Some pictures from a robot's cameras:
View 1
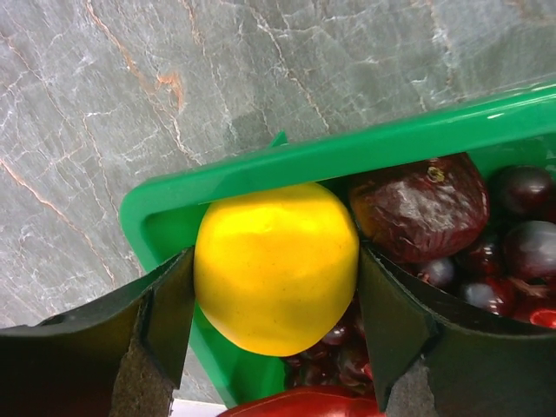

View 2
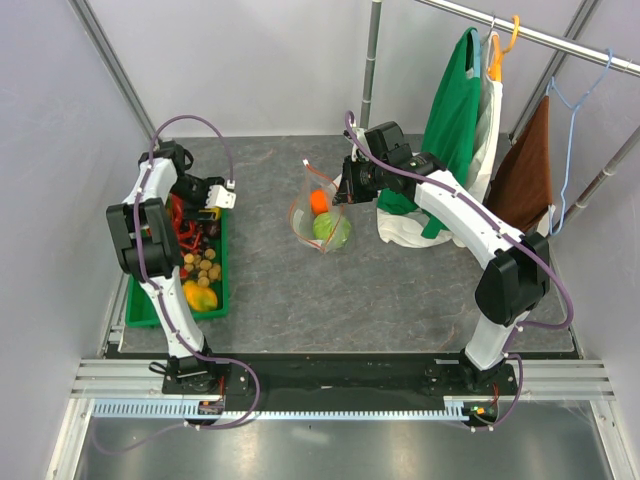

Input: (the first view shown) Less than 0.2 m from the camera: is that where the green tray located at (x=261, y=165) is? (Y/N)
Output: Y
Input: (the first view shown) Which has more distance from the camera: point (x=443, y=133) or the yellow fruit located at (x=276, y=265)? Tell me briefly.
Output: The yellow fruit located at (x=276, y=265), it's more distant.
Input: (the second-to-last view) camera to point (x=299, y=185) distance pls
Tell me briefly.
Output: 0.126 m, roughly.
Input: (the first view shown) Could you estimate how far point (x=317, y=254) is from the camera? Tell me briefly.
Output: Somewhere near 0.121 m.
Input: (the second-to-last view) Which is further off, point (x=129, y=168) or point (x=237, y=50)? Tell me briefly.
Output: Farther: point (x=129, y=168)
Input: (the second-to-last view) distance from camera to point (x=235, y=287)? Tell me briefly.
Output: 0.123 m.
